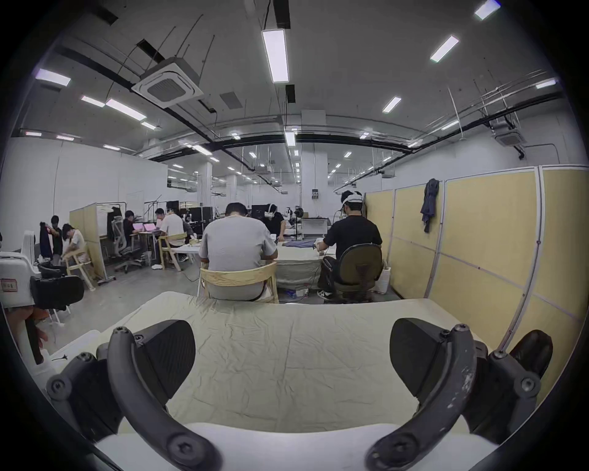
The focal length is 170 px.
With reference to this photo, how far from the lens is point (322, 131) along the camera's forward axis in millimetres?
5743

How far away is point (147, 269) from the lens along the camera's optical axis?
2.654 meters

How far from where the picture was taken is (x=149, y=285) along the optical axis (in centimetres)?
204.4

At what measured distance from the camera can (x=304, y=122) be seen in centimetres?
596.7

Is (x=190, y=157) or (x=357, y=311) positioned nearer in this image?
(x=357, y=311)

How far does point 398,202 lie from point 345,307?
5.689 feet

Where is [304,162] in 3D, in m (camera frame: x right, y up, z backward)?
(0.358, 2.829, -6.342)

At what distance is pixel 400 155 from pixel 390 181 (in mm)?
2346

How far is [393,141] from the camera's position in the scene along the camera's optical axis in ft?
19.236

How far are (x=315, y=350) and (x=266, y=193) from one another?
25.689ft

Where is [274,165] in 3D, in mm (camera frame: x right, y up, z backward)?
(-969, 3274, -7669)

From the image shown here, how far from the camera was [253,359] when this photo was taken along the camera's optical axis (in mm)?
583

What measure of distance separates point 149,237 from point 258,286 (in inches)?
139.92

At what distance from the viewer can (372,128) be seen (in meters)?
6.282

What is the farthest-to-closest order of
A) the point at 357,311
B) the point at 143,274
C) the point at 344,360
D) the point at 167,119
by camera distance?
the point at 167,119 > the point at 143,274 > the point at 357,311 > the point at 344,360

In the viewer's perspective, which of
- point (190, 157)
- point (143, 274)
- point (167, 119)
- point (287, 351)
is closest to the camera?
point (287, 351)

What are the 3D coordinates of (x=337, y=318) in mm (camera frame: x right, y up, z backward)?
(238, -457, -878)

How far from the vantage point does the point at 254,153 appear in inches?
293.18

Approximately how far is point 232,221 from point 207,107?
6.961 metres

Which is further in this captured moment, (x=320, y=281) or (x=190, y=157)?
(x=190, y=157)

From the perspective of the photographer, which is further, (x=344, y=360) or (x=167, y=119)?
(x=167, y=119)

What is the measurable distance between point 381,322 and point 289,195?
754.7 centimetres

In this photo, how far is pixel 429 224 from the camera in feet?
4.616
